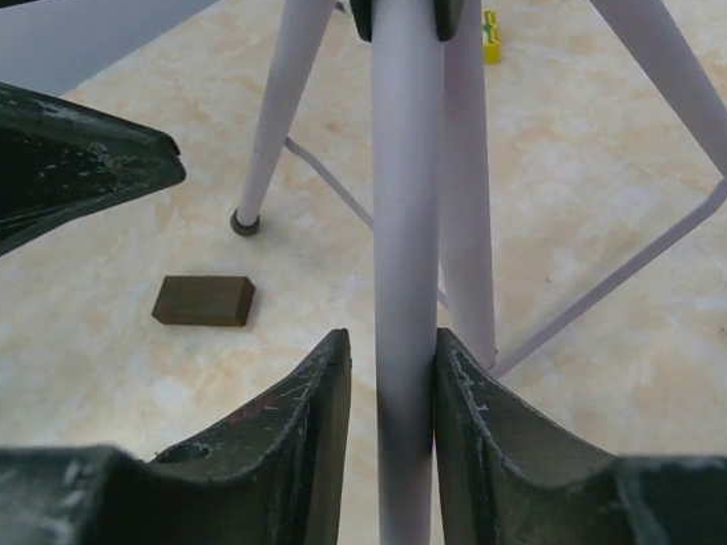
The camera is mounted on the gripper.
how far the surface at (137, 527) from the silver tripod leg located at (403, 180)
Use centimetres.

7.9 cm.

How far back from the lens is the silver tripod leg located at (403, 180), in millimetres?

105 mm.

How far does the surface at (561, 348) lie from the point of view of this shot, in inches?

12.6 in.

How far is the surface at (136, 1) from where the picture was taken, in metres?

0.599 m.

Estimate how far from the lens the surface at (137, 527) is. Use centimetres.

3.8 cm.

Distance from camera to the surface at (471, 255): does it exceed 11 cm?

Yes.

